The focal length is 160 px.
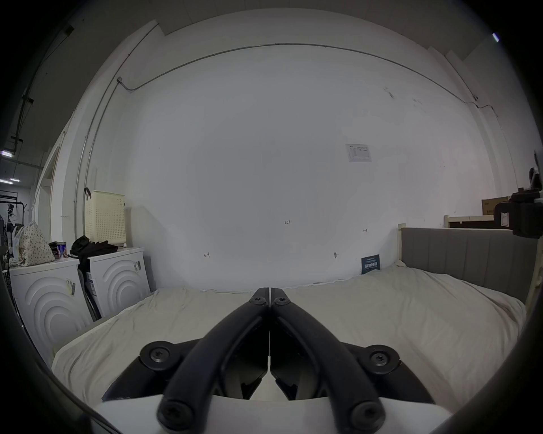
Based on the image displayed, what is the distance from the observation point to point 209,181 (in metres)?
1.184

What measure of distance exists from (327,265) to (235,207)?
812 millimetres

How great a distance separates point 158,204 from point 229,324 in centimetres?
151.8

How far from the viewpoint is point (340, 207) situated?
1.144 meters

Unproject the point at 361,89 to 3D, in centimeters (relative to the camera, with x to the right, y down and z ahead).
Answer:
(95.5, -136.9, 116.7)

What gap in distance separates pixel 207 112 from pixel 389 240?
1.967m

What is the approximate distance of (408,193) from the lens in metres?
1.119

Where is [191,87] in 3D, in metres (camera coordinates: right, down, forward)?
(-0.873, -1.418, 1.221)

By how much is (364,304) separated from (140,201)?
192.1cm

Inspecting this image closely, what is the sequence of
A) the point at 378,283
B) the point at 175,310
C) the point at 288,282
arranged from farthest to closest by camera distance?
the point at 288,282
the point at 378,283
the point at 175,310

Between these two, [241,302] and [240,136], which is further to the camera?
[240,136]

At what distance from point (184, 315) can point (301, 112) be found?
167.2cm

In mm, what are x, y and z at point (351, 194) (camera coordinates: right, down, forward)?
(616, -179, 1144)

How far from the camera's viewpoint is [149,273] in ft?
3.919

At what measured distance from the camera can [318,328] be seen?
0.061 m

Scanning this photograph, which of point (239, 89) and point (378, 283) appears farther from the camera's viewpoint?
point (239, 89)

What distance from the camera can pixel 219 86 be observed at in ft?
3.968

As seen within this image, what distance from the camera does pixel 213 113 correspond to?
1199 millimetres

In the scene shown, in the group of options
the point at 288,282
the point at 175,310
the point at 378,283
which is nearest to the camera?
the point at 175,310

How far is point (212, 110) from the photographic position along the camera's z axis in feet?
3.937

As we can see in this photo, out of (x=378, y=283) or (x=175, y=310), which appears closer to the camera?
(x=175, y=310)

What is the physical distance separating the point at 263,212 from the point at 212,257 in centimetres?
52.6

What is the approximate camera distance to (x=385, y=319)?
472mm
